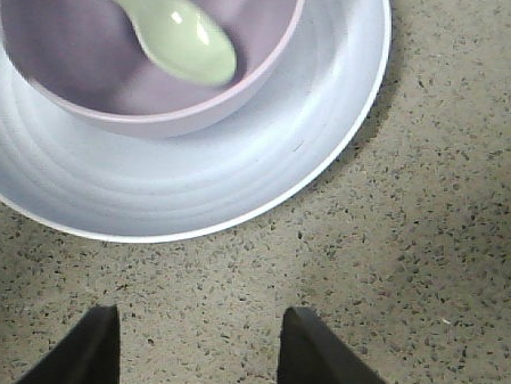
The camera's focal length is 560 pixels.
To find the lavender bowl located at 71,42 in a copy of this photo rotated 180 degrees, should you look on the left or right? right
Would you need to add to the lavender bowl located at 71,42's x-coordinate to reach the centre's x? yes
